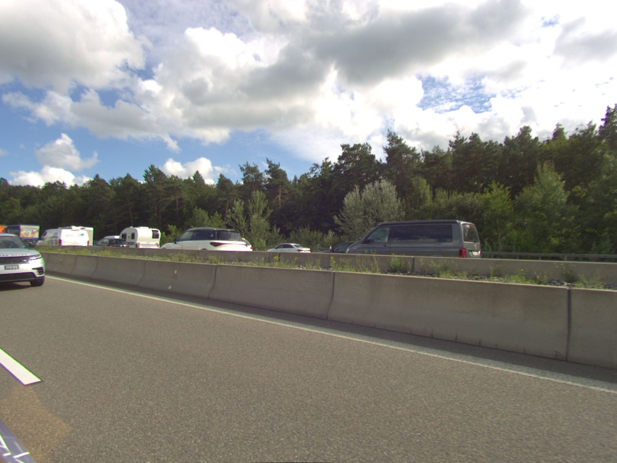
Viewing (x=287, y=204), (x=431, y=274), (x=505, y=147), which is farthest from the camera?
(x=287, y=204)

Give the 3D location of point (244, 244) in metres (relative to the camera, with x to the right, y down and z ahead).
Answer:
(-2.35, 0.44, 13.93)

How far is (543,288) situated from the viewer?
4.90 m

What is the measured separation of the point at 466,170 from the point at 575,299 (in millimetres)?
51446

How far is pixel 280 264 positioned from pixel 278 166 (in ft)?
224

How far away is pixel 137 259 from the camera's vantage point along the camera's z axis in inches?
508

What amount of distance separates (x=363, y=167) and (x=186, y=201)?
39.2m

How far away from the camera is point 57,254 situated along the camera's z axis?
17.3 meters

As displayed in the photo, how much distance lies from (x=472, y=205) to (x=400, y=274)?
2849 centimetres

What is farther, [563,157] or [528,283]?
[563,157]

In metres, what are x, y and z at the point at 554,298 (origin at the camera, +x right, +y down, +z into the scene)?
(3.00, 0.79, 4.81)

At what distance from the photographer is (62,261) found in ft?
52.1

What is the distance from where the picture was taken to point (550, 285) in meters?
4.84

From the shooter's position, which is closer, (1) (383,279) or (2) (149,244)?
(1) (383,279)

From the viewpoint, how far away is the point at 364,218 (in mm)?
38819

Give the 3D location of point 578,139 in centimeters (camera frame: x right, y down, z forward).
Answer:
(3381, -1122, 4944)

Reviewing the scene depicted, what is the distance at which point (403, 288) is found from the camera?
6.08 m

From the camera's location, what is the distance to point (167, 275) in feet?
34.4

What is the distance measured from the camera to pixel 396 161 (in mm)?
61086

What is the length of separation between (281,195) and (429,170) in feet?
99.1

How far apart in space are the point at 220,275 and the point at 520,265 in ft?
20.0

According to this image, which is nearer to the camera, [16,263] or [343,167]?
[16,263]

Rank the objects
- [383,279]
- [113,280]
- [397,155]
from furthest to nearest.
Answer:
[397,155] → [113,280] → [383,279]
